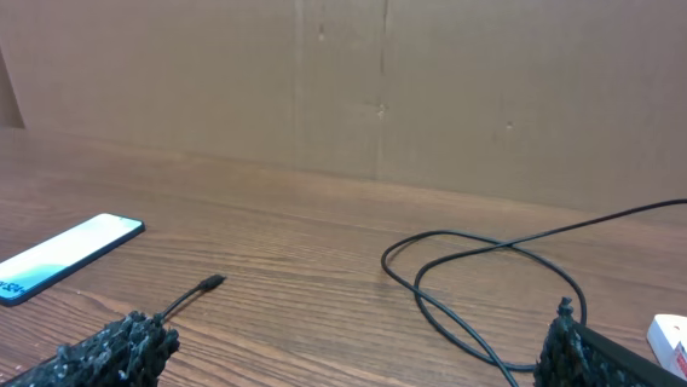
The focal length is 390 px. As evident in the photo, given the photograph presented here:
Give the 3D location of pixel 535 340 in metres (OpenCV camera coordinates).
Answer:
(0.171, 0.131, 0.342)

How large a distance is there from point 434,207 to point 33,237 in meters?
0.519

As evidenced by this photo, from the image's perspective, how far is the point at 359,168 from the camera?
66.7 cm

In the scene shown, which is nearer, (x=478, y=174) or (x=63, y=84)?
(x=478, y=174)

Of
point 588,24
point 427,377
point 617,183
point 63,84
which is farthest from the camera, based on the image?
point 63,84

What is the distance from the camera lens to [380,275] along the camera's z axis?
0.426 meters

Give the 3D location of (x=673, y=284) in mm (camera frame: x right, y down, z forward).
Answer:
(362, 100, 415)

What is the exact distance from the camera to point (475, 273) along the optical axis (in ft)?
1.409

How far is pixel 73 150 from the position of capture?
77.6 cm

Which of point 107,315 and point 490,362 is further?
point 107,315

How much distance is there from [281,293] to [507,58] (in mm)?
428

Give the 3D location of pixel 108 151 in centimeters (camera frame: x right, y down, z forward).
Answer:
(-45.5, -8.1, 77.1)

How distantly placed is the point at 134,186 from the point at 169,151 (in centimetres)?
16.7

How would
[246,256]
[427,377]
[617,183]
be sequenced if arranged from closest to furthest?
1. [427,377]
2. [246,256]
3. [617,183]

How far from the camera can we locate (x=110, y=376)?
0.251 ft

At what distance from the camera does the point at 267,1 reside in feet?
2.013

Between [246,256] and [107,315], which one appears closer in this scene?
[107,315]

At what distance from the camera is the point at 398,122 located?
24.24 inches

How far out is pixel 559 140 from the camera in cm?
54.8

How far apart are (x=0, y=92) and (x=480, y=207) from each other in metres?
1.048

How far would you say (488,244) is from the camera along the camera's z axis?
19.05 inches

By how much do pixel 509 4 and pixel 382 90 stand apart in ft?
0.680

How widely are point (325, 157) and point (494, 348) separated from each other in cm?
42.9
